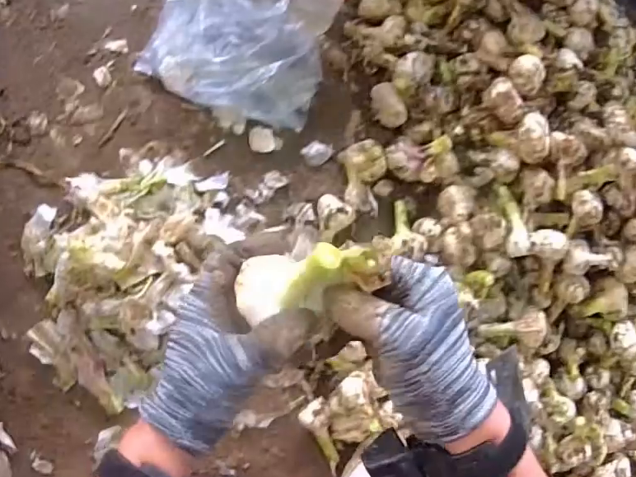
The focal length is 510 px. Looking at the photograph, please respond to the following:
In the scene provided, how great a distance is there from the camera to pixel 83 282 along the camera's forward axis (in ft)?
1.68

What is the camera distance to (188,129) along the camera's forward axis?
61.5cm

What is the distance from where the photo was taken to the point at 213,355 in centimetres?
27.6

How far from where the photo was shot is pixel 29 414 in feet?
1.71

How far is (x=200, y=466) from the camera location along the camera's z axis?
558mm

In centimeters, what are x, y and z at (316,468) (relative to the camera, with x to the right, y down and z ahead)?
(0.3, 28.5, 58.9)

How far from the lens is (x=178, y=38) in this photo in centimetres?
59.0

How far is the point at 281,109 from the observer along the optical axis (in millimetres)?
633

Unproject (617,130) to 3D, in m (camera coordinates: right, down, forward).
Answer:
(0.392, -0.159, 0.574)

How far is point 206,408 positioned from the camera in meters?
0.27

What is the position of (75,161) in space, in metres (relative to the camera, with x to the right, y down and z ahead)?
(-0.290, -0.105, 0.570)

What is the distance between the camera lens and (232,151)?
0.63m
